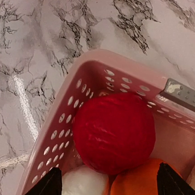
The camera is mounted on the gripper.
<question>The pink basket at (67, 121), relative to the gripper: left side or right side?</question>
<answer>left</answer>
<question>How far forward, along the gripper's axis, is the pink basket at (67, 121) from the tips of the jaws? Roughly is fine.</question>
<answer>2 inches</answer>
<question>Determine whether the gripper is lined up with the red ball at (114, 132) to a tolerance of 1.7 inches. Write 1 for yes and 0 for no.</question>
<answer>1</answer>
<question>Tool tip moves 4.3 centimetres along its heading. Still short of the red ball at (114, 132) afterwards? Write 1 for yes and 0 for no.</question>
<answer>0</answer>
